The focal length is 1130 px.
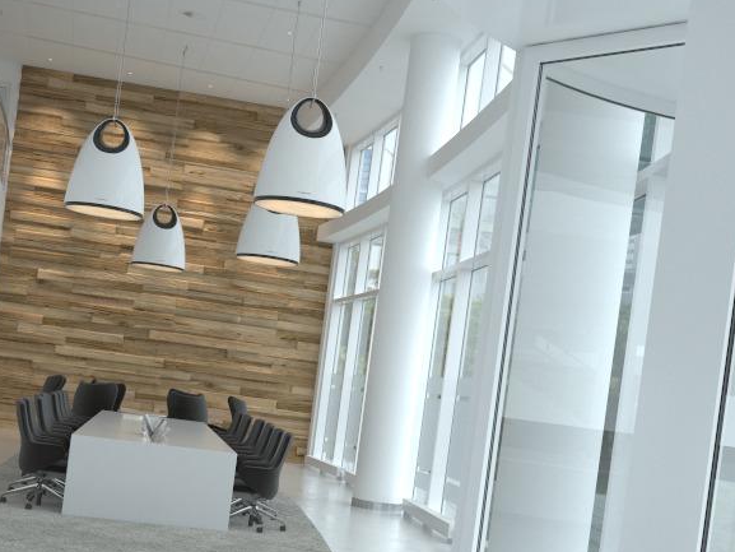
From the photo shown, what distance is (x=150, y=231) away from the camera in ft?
60.2

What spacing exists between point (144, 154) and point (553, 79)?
17.1m

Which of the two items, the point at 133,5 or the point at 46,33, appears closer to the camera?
the point at 133,5

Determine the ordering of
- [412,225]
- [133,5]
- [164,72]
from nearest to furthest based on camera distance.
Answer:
1. [412,225]
2. [133,5]
3. [164,72]

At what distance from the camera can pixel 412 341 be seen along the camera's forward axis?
1453 cm

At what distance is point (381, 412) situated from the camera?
14.4 meters

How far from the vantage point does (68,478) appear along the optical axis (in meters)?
10.0

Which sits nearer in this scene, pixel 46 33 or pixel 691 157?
pixel 691 157

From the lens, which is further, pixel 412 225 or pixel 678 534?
pixel 412 225

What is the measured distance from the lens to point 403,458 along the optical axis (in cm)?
1444

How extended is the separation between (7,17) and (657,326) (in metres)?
17.9

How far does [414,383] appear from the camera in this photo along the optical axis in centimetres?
1459

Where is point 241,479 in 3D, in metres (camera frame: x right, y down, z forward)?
(-1.19, 1.92, 10.51)

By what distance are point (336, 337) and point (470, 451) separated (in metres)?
16.3

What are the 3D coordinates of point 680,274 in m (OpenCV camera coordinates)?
(0.64, 0.00, 2.33)

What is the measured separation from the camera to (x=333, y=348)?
21539 millimetres

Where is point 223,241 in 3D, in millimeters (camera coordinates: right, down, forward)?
(-2738, -638, 21694)

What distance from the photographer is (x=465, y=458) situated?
534 centimetres

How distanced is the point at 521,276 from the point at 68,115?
17.6 metres

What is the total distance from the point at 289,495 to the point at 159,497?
15.7 ft

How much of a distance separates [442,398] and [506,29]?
8895 millimetres

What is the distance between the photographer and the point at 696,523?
2209 millimetres

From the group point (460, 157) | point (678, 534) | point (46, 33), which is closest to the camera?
point (678, 534)
